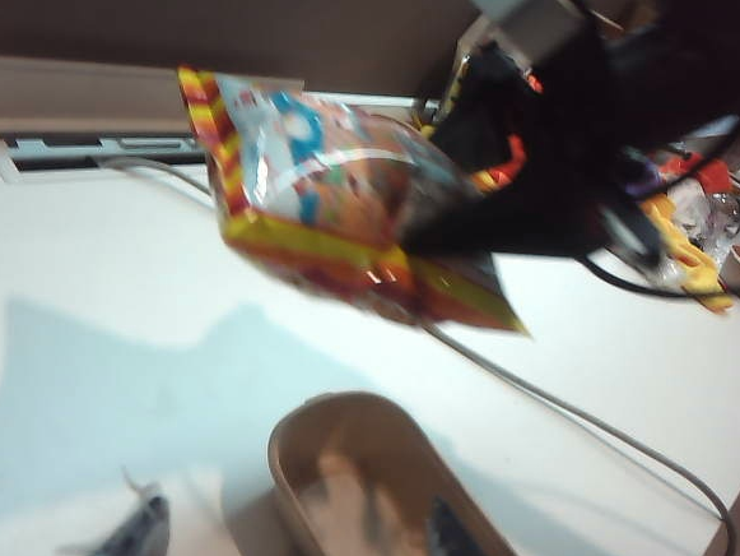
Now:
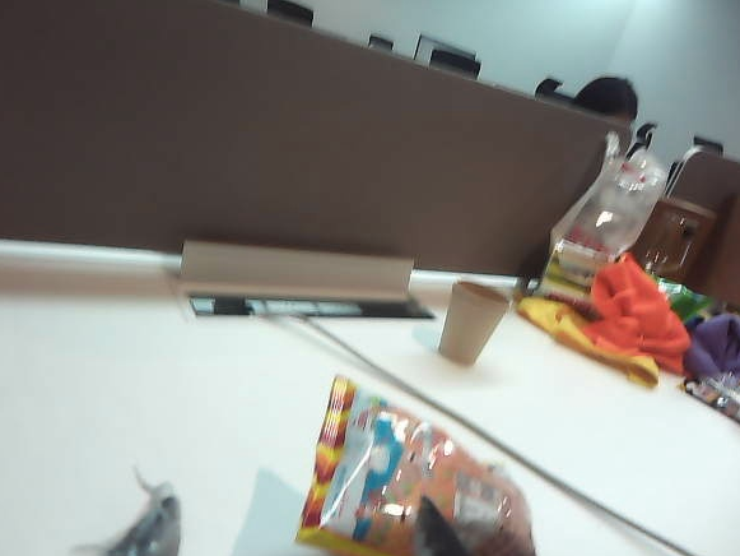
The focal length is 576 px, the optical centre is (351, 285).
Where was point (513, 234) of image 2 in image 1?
[415, 46]
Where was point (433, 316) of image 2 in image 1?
hidden
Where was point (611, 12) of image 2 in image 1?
out of view
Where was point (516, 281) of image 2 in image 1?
[412, 103]
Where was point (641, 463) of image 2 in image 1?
[544, 316]
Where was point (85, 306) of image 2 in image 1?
out of view
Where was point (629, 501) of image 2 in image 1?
[539, 363]
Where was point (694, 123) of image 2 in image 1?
out of view
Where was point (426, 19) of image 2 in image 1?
out of view
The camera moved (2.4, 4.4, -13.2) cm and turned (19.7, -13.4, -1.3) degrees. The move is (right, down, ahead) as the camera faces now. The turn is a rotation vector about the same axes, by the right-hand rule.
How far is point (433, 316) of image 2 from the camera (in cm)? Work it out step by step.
Match in image 1: hidden, so can't triangulate
Depth by eye ≈ 88.8 cm
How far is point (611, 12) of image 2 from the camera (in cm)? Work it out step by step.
Match in image 1: out of view, so can't triangulate
Depth by eye ≈ 480.8 cm
